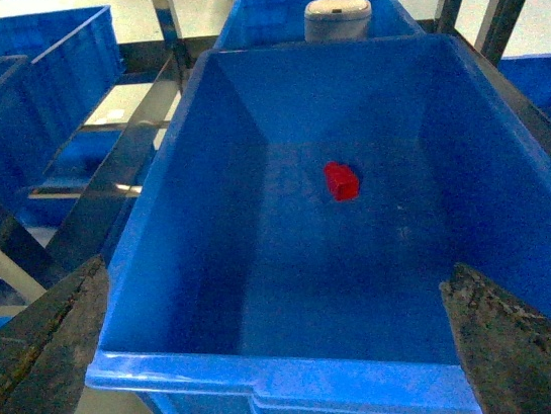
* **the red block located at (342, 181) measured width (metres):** 0.046
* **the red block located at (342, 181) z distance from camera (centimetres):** 57.1
